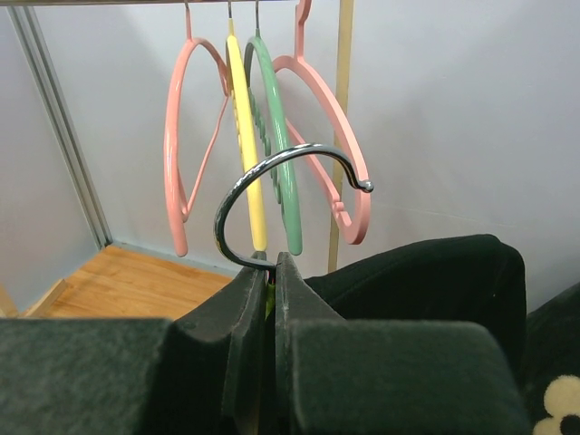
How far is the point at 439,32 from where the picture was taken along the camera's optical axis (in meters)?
0.473

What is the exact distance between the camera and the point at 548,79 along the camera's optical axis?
455 mm

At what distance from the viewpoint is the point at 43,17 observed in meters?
0.675

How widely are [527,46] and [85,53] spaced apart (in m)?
0.750

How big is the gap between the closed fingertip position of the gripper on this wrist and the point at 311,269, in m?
0.625

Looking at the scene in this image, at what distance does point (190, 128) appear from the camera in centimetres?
68.9

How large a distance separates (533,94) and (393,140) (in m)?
0.192

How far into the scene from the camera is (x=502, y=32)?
0.449m

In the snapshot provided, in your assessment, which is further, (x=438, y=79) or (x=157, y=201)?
(x=157, y=201)

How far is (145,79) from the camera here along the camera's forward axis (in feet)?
2.190

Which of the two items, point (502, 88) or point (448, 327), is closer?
point (448, 327)

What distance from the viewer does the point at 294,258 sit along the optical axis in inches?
30.11

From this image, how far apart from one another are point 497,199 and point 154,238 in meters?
0.761

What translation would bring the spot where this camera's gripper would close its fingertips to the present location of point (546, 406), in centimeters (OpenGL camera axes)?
(28.6, -18.7, -22.8)

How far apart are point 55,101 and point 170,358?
90.4cm

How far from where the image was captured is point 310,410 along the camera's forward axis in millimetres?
29

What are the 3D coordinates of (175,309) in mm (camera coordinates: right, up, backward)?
(-234, -197, -735)

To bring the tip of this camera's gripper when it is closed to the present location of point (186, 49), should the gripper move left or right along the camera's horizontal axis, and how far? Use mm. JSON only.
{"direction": "left", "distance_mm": 96}

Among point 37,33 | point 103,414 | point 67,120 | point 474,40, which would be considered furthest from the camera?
point 67,120

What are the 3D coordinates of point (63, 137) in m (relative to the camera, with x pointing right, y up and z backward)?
(-0.506, 0.176, -0.790)

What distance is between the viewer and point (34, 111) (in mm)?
733

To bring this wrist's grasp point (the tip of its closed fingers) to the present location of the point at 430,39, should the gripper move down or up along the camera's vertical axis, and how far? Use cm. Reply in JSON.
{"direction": "up", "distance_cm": 26.1}

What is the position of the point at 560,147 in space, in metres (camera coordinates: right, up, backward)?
(0.383, 0.095, -0.489)

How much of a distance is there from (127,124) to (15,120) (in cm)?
21.2

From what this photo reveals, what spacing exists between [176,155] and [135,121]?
0.521m

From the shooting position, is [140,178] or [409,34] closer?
[409,34]

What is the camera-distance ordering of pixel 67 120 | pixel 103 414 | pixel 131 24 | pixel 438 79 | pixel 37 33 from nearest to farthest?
pixel 103 414 → pixel 438 79 → pixel 131 24 → pixel 37 33 → pixel 67 120
